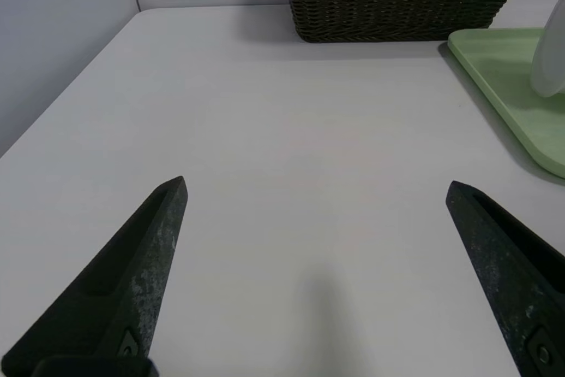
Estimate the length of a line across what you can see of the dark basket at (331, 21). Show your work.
Physical size ≈ 23.4 cm
Edges: (294, 21), (492, 21)
Size in the image = 492 - 294 = 198 px
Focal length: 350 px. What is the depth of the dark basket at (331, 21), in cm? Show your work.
Distance = focal length · physical size / size in the image = 350 · 23.4 / 198 = 41.4 cm
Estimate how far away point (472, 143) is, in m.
0.283
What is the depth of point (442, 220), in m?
0.225
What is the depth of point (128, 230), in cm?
9.2
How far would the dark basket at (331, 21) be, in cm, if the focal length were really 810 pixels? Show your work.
Distance = focal length · physical size / size in the image = 810 · 23.4 / 198 = 95.7 cm
